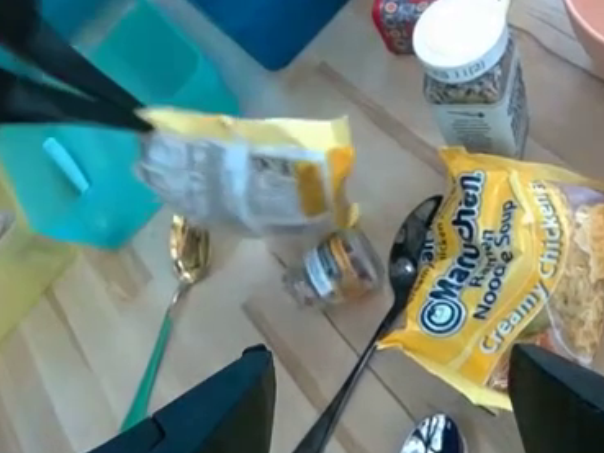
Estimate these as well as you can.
To get to the spot where the yellow noodle packet @ [529, 241] is, the black spoon @ [410, 239] should go, by the camera's axes, 5 cm to the right, 1 cm down and 6 cm back.
If the yellow noodle packet were picked up and set down at the small jar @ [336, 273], it would have traveled across the image to the left.
